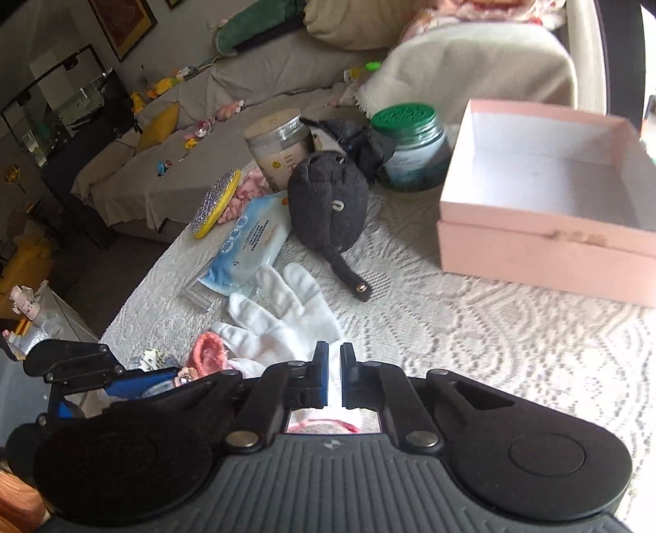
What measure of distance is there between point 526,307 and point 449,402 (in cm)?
15.9

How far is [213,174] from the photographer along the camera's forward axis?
2.598 ft

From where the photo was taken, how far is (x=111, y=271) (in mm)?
1632

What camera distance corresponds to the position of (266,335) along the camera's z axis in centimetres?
23.2

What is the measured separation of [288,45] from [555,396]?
4.138 ft

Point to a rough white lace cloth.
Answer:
[472,328]

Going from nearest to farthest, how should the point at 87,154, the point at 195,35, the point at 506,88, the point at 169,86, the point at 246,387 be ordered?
the point at 246,387
the point at 506,88
the point at 195,35
the point at 169,86
the point at 87,154

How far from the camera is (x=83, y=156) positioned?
1574 millimetres

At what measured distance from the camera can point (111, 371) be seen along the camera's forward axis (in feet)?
0.520

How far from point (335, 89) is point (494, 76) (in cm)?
71.3

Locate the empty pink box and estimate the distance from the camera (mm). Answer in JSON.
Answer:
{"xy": [545, 250], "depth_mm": 164}

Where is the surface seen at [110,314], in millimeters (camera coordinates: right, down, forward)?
(-1187, 204, 1322)

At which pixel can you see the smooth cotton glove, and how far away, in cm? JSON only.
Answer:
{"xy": [283, 324], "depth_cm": 24.0}

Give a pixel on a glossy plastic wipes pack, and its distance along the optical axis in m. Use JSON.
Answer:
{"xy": [250, 242], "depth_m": 0.310}

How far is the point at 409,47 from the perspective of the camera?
308 mm

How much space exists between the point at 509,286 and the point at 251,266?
0.748 ft

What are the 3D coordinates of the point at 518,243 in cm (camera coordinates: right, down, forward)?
(12.2, -2.1, 17.2)

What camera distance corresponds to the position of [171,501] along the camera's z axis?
0.033 m

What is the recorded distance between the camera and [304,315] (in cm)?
23.9

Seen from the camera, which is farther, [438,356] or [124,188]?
[124,188]
